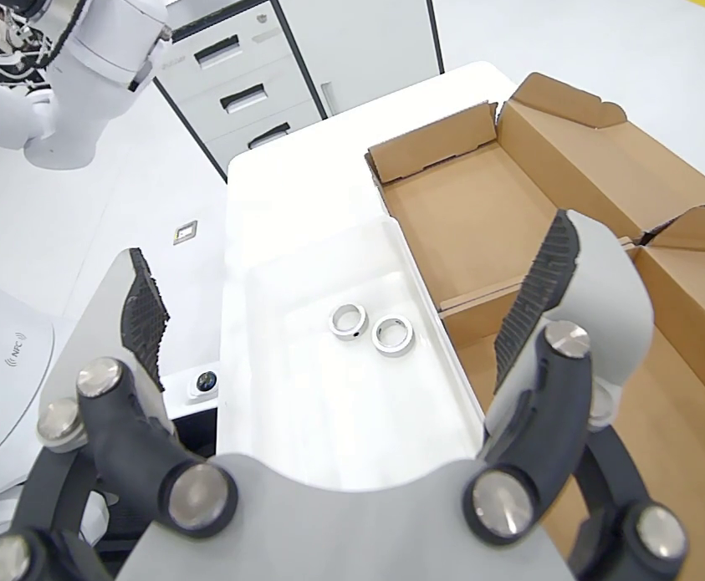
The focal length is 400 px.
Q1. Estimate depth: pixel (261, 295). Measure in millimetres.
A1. ~511 millimetres

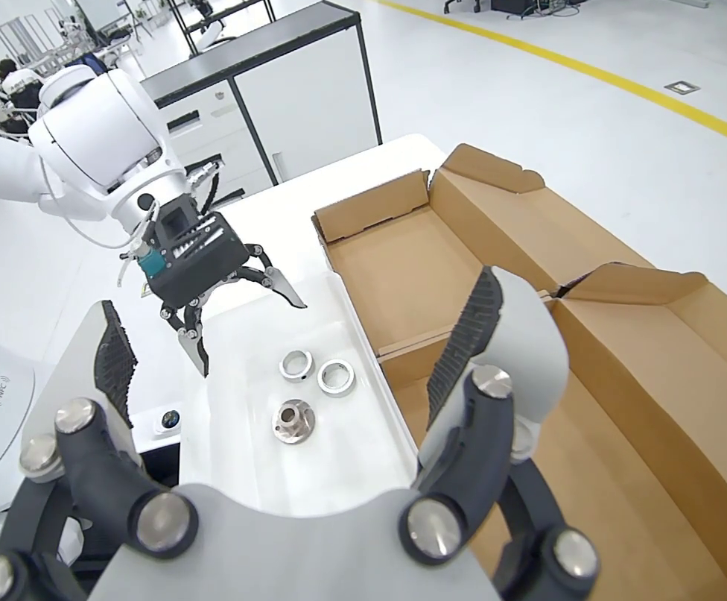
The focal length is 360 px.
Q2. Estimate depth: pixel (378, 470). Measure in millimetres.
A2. ~409 millimetres

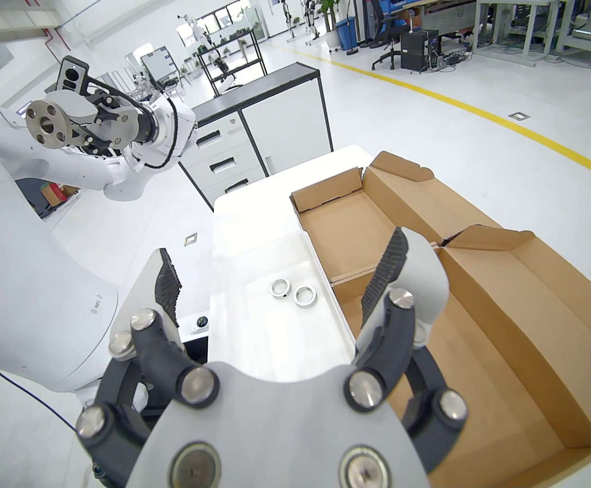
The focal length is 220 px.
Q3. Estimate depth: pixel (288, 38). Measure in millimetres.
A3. ~5561 millimetres

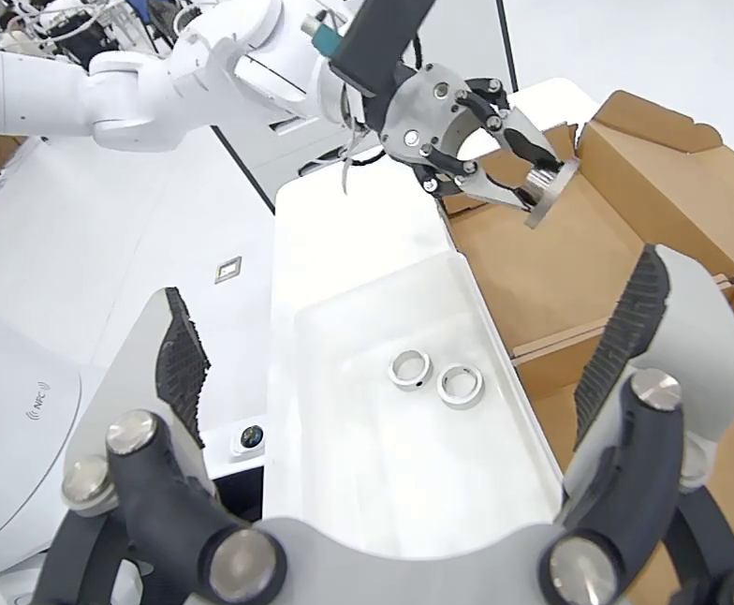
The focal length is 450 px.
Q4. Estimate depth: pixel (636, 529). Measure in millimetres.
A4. ~60 millimetres

